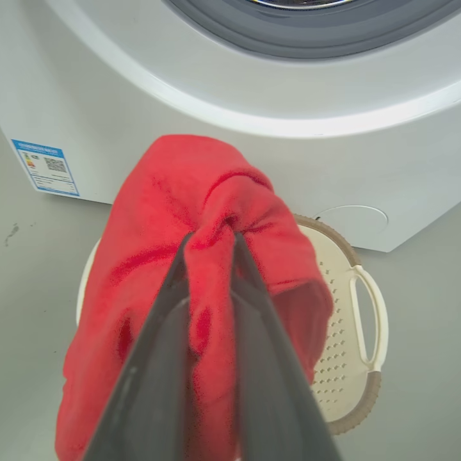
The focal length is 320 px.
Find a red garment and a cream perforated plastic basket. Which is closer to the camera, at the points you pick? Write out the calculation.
Red garment: at (194, 191), depth ≈ 11.4 cm
Cream perforated plastic basket: at (346, 386), depth ≈ 33.0 cm
Depths: 11.4 < 33.0
Answer: red garment
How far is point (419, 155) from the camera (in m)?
0.358
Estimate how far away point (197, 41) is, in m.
0.297
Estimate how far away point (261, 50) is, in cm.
29.5
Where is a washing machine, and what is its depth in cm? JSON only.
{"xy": [380, 98], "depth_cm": 32.3}
